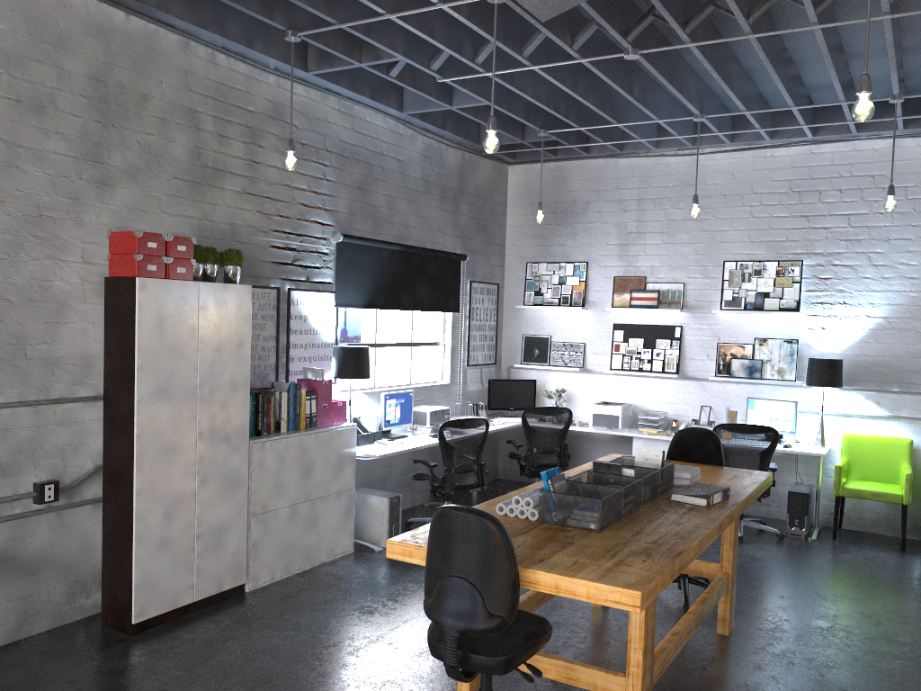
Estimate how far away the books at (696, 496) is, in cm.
438.9
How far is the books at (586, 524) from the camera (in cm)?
379.9
